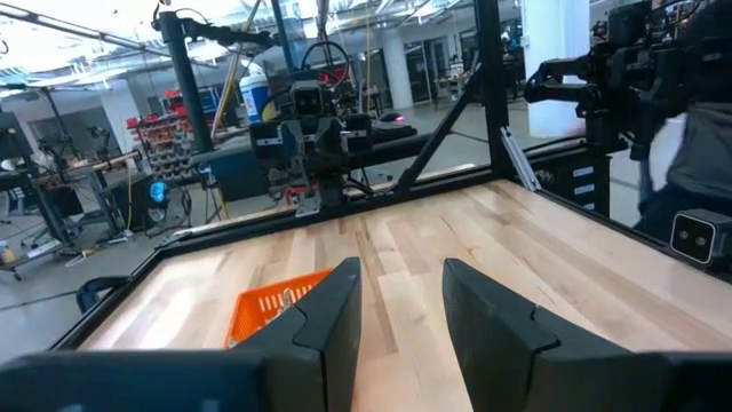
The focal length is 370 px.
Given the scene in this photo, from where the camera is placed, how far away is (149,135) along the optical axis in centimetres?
373.1

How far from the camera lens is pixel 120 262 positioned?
2.842 metres

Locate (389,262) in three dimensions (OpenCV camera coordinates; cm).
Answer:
(2.8, 7.2, 50.4)

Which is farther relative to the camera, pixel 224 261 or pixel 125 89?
pixel 125 89

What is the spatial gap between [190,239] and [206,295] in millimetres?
226

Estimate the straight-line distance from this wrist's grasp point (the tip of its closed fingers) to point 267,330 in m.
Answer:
0.053

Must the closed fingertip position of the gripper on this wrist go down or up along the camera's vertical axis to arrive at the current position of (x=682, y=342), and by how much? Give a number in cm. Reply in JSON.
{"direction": "down", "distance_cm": 8.7}

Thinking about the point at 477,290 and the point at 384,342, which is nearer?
the point at 477,290

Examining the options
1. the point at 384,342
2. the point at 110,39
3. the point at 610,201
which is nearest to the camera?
the point at 384,342

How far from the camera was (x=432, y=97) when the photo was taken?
4.102 m

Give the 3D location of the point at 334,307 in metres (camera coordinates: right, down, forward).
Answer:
(-0.007, 0.019, 0.074)

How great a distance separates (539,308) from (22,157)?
466.5cm

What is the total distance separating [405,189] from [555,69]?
1.350ft

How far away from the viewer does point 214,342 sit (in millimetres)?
432

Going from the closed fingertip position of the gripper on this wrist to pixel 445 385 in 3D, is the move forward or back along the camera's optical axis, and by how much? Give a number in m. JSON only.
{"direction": "forward", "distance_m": 0.193}

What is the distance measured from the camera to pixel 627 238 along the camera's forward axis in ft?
1.471

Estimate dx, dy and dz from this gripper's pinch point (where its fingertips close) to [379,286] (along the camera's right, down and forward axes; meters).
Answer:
(0.002, 0.076, 0.348)

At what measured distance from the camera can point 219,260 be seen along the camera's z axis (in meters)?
0.634

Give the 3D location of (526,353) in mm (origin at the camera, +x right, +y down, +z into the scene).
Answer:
(26, 23, 60)

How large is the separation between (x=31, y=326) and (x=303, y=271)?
2.659 metres

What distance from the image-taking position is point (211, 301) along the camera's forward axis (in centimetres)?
51.5

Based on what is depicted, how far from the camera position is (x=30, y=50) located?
136.19 inches

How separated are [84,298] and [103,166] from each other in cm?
374.6

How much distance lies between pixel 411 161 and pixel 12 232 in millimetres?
4366

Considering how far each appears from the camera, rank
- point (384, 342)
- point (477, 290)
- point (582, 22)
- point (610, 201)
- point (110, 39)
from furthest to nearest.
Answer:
point (110, 39) > point (582, 22) > point (610, 201) > point (384, 342) > point (477, 290)

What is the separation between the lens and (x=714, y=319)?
12.08 inches

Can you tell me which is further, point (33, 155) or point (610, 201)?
point (33, 155)
